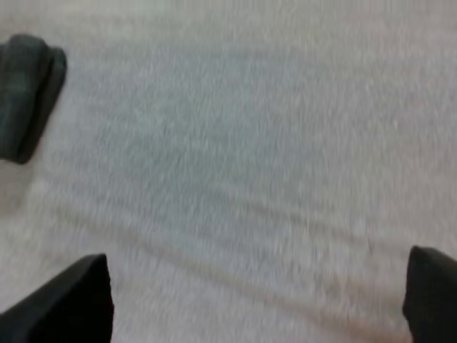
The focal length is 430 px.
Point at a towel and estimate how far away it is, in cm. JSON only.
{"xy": [25, 90], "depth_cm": 52.8}
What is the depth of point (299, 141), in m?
0.451
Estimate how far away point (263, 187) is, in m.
0.442
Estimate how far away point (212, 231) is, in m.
0.440
